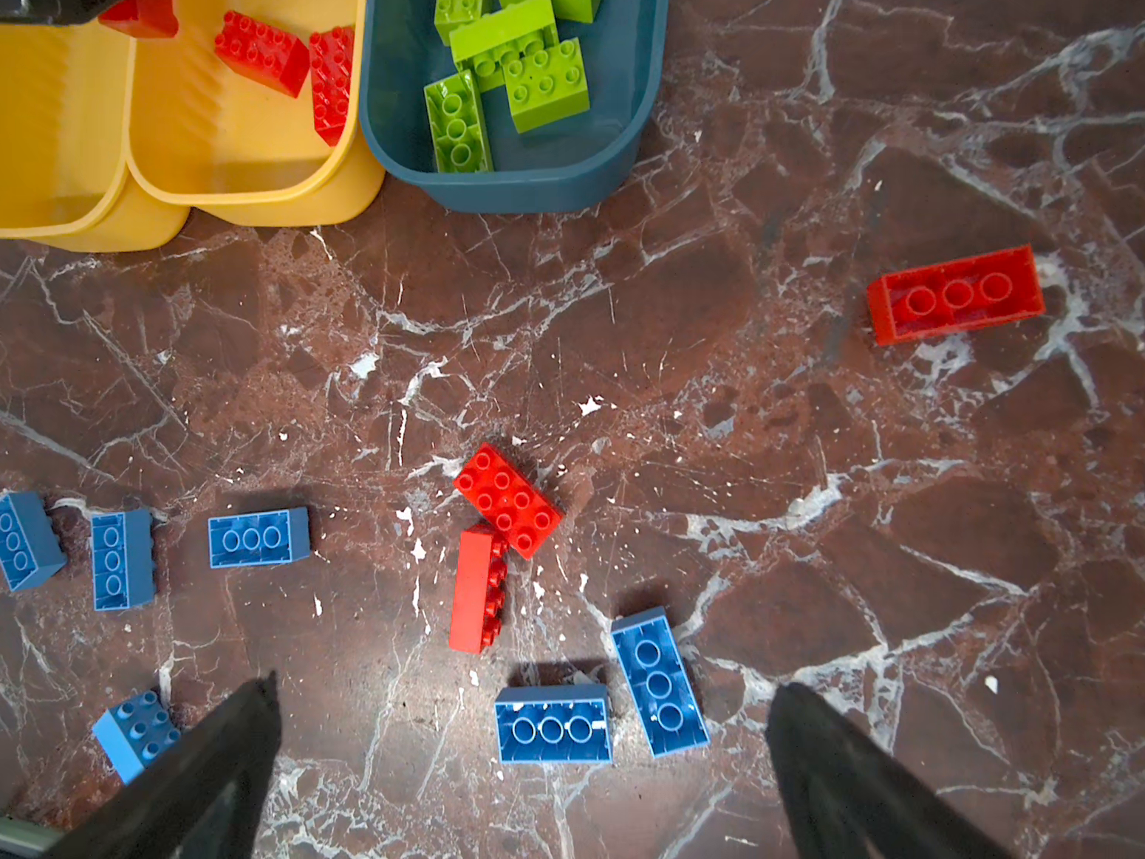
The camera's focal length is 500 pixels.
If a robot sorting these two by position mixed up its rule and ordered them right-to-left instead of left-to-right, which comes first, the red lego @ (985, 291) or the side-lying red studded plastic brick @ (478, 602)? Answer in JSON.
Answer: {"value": "the red lego"}
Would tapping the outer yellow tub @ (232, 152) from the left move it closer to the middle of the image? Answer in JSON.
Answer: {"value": "yes"}
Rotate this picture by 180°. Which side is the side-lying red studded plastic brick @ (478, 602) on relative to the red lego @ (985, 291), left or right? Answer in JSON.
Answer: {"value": "right"}
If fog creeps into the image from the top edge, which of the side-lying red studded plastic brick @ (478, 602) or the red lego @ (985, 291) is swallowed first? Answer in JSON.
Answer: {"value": "the red lego"}
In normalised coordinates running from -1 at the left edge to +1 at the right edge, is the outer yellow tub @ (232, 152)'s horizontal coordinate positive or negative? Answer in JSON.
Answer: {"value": "negative"}
